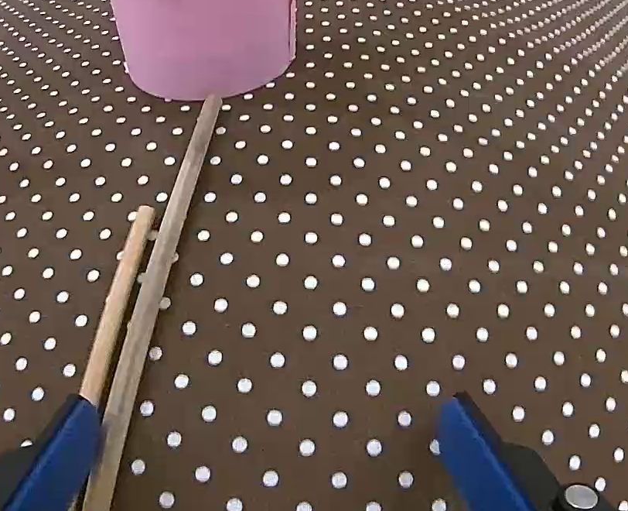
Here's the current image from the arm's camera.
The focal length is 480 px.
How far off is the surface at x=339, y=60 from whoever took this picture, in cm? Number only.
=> 20.5
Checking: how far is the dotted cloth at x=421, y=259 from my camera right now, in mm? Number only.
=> 145
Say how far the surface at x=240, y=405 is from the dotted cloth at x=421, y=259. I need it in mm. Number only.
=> 70
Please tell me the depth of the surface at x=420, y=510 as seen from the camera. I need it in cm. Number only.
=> 10.4
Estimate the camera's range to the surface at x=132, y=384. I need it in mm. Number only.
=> 115
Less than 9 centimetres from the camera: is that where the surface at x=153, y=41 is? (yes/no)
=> No
